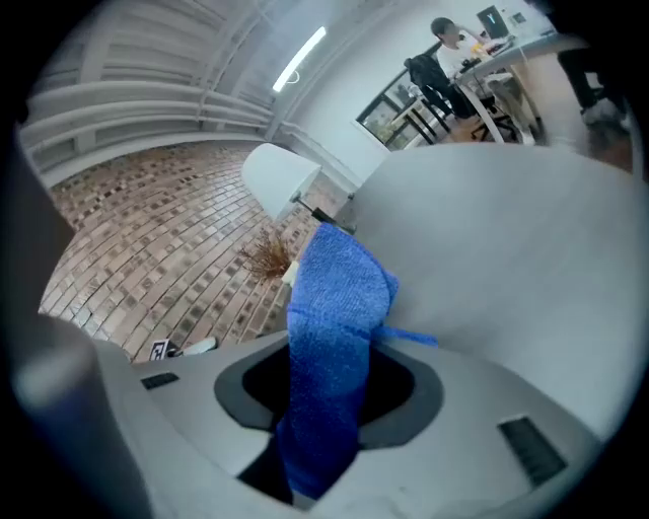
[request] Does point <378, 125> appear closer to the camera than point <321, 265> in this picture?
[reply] no
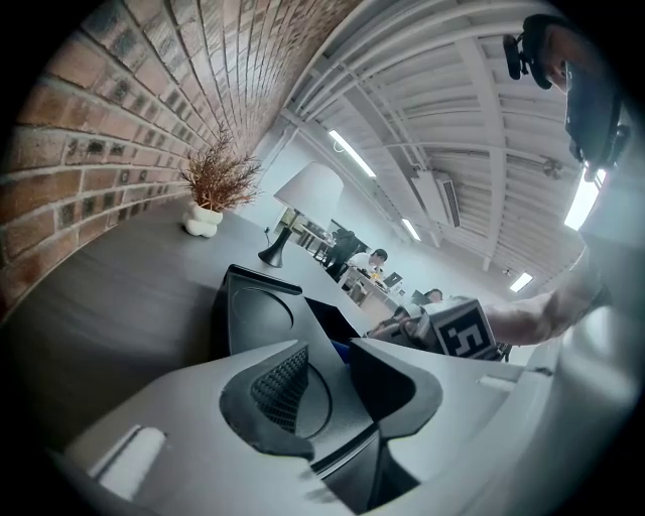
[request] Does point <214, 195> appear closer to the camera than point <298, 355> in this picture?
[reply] no
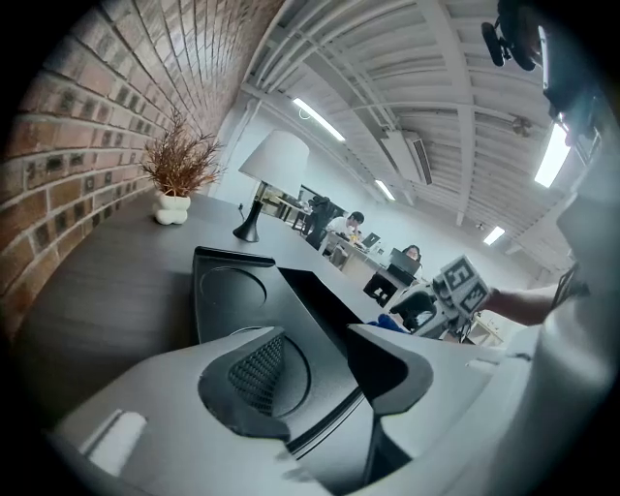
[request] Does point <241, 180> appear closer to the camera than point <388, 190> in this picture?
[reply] yes
